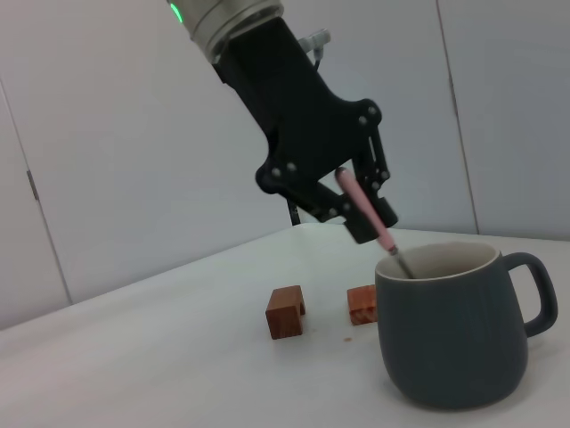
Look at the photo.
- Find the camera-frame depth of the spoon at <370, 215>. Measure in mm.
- 372 millimetres
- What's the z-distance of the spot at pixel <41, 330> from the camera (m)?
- 0.719 metres
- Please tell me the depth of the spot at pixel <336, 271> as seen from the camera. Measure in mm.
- 680 millimetres
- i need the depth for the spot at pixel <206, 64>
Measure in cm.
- 90.6 centimetres
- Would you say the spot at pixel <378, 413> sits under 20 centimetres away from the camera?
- nope
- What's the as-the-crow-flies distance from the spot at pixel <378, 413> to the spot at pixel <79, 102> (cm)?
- 66.5 centimetres
